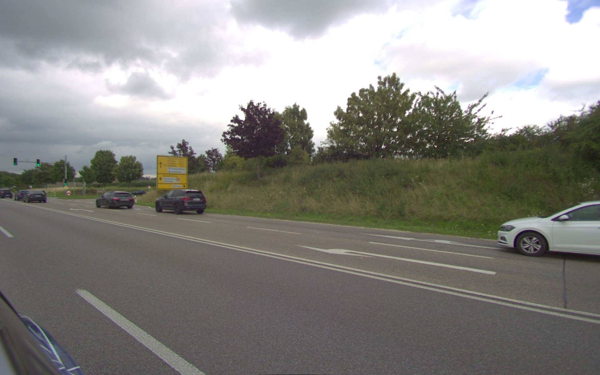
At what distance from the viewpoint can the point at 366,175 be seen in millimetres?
21511

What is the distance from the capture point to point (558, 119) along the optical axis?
1910 centimetres

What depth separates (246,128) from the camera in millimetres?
29636

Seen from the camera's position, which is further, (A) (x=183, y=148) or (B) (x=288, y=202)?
(A) (x=183, y=148)

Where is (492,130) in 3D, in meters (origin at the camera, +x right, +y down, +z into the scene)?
(14.71, -4.09, 23.28)

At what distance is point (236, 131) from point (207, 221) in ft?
46.3

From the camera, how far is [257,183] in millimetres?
29856

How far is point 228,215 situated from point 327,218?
765cm

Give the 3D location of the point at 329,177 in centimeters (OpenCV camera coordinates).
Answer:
(265, -64, 2391)

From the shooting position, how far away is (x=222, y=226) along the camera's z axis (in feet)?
46.4

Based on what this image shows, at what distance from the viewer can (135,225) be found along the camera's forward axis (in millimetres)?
13782

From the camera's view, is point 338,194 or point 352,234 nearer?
point 352,234

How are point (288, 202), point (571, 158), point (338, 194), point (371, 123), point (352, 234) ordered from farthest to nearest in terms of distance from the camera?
1. point (371, 123)
2. point (288, 202)
3. point (338, 194)
4. point (571, 158)
5. point (352, 234)

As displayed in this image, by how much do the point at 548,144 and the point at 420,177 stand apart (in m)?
8.31

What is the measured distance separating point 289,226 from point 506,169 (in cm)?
1177

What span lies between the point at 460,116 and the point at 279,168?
55.4 ft

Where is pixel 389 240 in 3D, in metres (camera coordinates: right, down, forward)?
(3.12, 1.74, 10.37)

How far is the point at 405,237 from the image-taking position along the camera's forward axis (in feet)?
35.6

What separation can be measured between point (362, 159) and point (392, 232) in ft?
55.3

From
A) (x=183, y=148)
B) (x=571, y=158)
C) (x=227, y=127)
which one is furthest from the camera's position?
(x=183, y=148)

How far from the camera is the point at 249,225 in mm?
14823

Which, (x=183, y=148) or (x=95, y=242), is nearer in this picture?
(x=95, y=242)

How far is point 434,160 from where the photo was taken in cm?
2181
